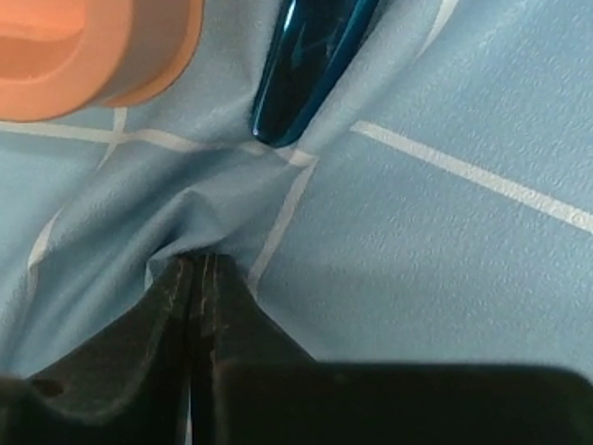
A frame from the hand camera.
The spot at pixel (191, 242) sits 145 mm from the camera.
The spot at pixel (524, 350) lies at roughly 153 mm from the camera.
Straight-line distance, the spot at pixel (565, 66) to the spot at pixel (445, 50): 24 mm.
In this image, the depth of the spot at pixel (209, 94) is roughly 134 mm.
